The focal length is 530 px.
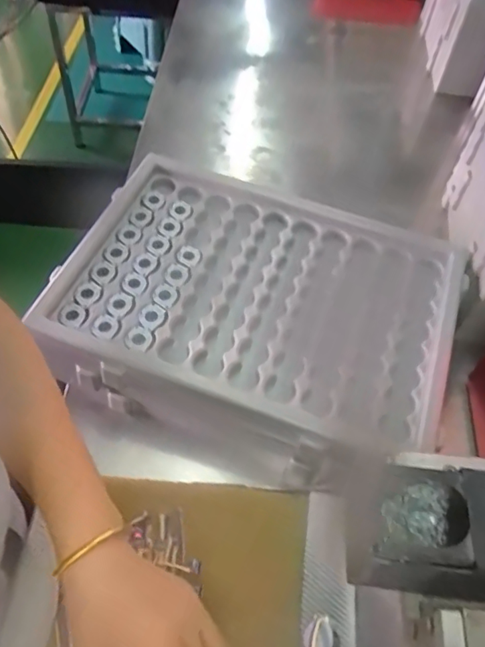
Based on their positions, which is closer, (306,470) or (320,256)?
(306,470)

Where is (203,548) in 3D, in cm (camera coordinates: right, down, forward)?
(-3.2, 18.5, 43.1)

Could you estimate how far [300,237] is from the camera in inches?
24.81

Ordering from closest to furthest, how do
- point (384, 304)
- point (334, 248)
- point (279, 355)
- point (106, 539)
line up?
point (106, 539)
point (279, 355)
point (384, 304)
point (334, 248)

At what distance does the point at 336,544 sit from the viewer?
16.74 inches

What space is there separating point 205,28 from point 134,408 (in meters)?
0.89

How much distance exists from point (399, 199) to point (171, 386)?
78.4 cm

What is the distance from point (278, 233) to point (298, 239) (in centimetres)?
2.4

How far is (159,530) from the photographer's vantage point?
433 mm

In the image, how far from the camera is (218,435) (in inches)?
20.87

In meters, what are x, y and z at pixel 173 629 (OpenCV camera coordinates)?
(-0.041, 0.180, 0.306)

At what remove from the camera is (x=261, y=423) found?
47.7 cm

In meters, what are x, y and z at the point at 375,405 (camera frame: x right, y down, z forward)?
(0.126, 0.078, 0.502)

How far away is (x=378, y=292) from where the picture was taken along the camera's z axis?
573 millimetres

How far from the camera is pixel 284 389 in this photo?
1.631 feet

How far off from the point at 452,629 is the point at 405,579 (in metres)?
0.04

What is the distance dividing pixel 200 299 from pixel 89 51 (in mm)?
2277

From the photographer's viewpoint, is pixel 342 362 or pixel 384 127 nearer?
pixel 342 362

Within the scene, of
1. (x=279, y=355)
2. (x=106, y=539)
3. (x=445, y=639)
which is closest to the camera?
(x=445, y=639)

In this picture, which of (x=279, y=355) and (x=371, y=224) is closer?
(x=279, y=355)

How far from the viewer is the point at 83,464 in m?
0.38

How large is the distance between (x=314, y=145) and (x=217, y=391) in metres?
1.13

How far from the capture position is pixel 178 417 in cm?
52.5
